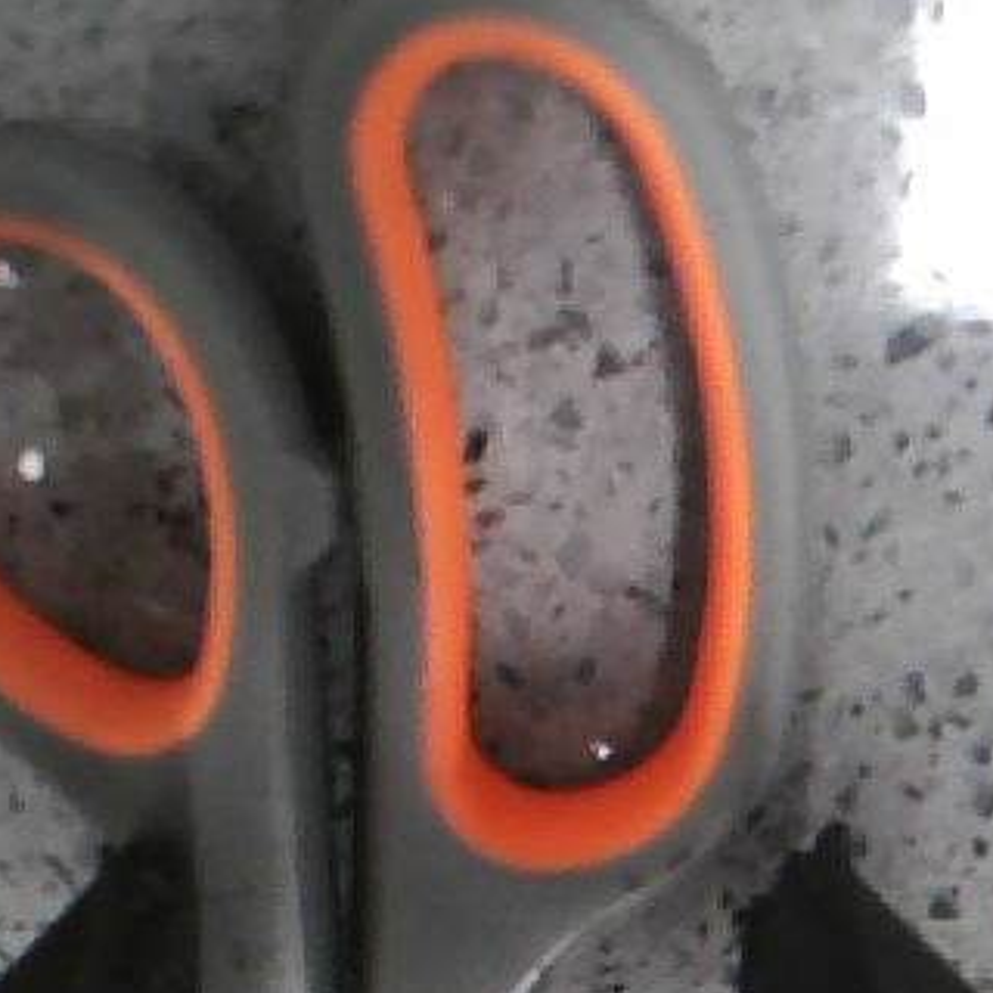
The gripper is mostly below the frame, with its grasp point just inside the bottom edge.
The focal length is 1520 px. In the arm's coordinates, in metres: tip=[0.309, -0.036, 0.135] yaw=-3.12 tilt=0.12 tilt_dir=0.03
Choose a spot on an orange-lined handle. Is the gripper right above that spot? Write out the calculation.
Orange-lined handle: at (513, 820)
Going straight down, the gripper lands at: (487, 908)
Gap right in the picture ≈ 0.002 m
Gap up in the picture ≈ 0.007 m
Picture right, in the arm's axes = (cos(yaw), sin(yaw)) = (cos(-3.12), sin(-3.12)) = (-1.000, -0.022)
Picture up, in the arm's axes = (-sin(yaw), cos(yaw)) = (0.022, -1.000)
Move = gap right * picture right + gap up * picture up = 0.002 * (-1.000, -0.022) + 0.007 * (0.022, -1.000) = (-0.002, -0.007) m
New position = tip + move = (0.309, -0.036) + (-0.002, -0.007) = (0.307, -0.043) m
Distance to move = sqrt((-0.002)^2 + (-0.007)^2) = 0.007 m
Lined up (within 0.02 m)? 0.007 < 0.02, so yes
